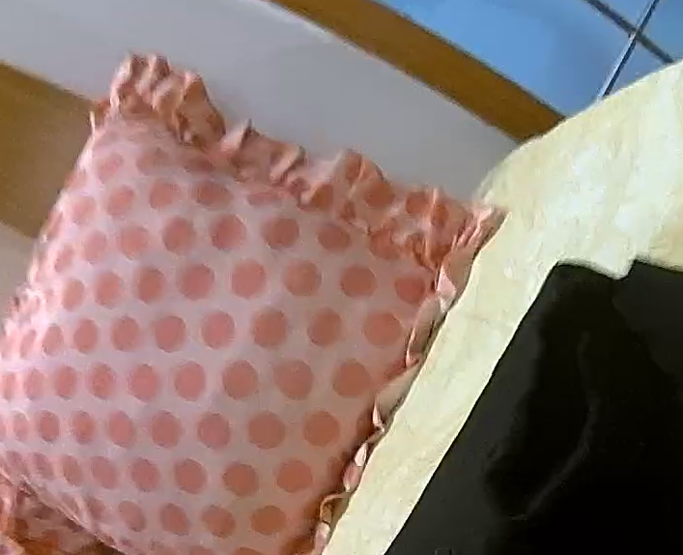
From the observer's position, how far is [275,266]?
1.519 ft

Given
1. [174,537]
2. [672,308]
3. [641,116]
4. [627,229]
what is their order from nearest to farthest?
[672,308] < [627,229] < [641,116] < [174,537]

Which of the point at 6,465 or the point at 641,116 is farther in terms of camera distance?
the point at 6,465

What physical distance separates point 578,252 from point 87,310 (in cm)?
39.7

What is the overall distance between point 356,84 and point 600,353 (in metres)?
0.562

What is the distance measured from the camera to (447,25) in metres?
1.012

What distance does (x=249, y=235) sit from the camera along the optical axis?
0.473 metres

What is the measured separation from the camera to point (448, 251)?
1.598ft

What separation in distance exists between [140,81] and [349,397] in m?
0.420

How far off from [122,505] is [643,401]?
450 millimetres

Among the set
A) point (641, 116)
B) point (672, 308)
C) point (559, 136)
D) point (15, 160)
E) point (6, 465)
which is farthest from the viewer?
point (15, 160)

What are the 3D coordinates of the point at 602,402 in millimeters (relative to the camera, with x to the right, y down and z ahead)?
(67, 31, 141)

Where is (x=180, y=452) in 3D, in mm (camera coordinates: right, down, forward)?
(-132, 132, 451)

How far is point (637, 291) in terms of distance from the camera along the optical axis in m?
0.184

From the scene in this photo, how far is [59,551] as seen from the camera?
1.831 feet

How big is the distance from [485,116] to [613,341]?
558 millimetres

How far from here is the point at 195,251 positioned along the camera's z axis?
0.474m

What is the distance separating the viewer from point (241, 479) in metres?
0.444

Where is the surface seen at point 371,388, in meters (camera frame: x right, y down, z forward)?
(0.022, 0.082, 0.442)

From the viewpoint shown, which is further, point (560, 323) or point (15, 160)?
point (15, 160)

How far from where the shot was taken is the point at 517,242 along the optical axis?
36.3cm

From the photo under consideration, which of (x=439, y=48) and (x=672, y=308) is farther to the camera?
(x=439, y=48)

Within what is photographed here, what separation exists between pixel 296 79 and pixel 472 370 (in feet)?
1.478
